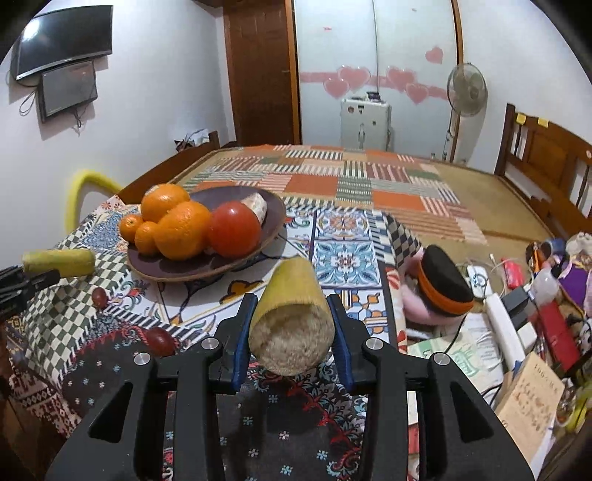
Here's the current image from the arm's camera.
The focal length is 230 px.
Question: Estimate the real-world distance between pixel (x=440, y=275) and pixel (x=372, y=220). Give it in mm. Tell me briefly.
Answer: ~155 millimeters

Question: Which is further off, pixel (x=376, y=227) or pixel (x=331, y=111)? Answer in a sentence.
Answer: Pixel (x=331, y=111) is the more distant one.

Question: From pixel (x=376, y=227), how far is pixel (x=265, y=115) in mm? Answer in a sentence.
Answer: I get 2693 millimeters.

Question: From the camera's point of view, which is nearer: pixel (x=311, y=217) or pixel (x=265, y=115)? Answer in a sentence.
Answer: Pixel (x=311, y=217) sits closer.

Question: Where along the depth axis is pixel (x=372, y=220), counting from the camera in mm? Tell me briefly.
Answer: About 272 millimeters from the camera.

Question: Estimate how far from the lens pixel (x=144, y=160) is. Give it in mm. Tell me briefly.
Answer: Maybe 1392 millimeters.

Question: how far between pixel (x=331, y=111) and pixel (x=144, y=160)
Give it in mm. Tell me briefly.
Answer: Estimated: 1611 millimeters.

